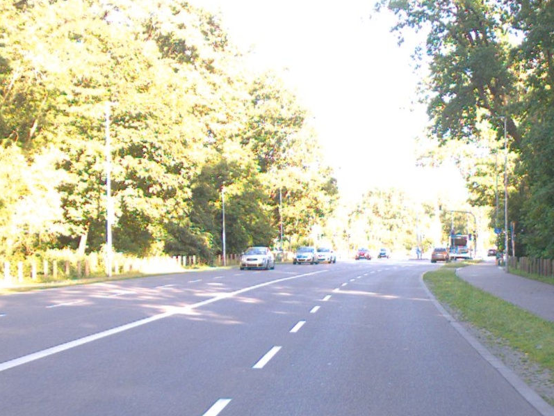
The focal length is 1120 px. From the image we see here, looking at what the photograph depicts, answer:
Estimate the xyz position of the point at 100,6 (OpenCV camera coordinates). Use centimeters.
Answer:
(-1100, -1201, 7213)

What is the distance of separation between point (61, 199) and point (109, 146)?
4368 millimetres

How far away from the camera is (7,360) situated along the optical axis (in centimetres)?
1535

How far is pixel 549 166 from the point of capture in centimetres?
4412

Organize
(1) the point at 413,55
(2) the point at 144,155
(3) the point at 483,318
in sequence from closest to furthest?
1. (3) the point at 483,318
2. (2) the point at 144,155
3. (1) the point at 413,55

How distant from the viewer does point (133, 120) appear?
2402 inches

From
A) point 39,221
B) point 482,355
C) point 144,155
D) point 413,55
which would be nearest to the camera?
point 482,355

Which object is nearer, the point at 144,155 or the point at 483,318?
the point at 483,318

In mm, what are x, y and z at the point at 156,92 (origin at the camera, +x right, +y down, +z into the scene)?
(-6730, -6175, 64049)

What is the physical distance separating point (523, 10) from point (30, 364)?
37.3 metres

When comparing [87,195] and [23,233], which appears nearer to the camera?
[23,233]

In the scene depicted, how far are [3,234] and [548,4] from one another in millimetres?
22557

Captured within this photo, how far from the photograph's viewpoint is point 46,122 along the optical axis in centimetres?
6321

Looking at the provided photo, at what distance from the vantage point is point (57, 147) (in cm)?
6040

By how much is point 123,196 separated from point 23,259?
420 inches

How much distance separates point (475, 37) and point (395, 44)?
198 inches

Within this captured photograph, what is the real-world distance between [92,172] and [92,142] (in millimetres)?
2011

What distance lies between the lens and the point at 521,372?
14296 mm

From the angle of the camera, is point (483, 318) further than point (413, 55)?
No

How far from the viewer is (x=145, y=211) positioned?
2420 inches

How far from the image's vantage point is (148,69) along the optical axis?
64.6 meters

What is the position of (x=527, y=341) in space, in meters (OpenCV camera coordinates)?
(4.25, 2.15, 18.70)

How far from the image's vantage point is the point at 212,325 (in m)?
22.6
